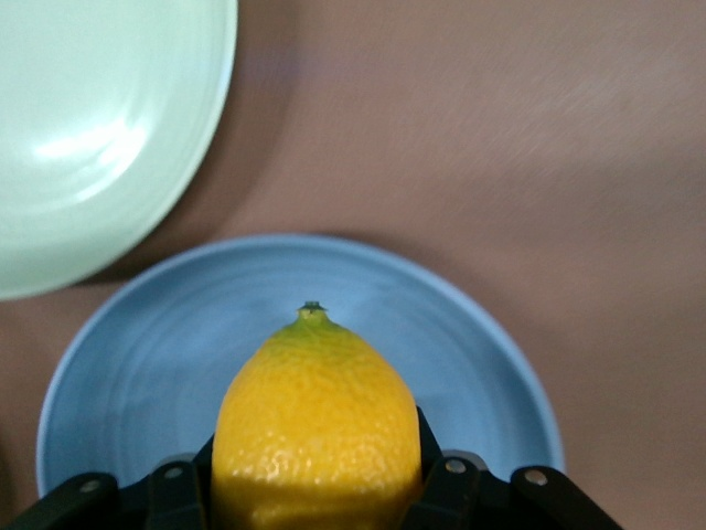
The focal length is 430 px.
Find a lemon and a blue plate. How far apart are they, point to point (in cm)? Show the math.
Lemon: pixel (317, 449), depth: about 9.6 cm
Blue plate: pixel (143, 375), depth: about 16.9 cm
Offset in the image plane: about 7.6 cm
Depth offset = 16.9 - 9.6 = 7.3 cm
Distance = sqrt(offset in the image plane^2 + depth offset^2) = sqrt(7.6^2 + 7.3^2) = 10.5 cm
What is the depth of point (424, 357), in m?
0.164
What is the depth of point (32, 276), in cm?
14.9
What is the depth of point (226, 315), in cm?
16.6
